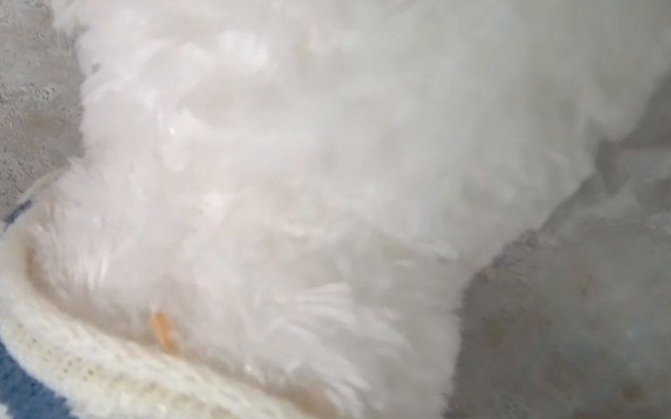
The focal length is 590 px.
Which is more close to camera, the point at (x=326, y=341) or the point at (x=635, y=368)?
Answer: the point at (x=326, y=341)
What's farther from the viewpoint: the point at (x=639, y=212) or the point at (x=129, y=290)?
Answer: the point at (x=639, y=212)
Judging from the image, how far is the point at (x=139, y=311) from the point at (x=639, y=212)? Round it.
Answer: 6 in
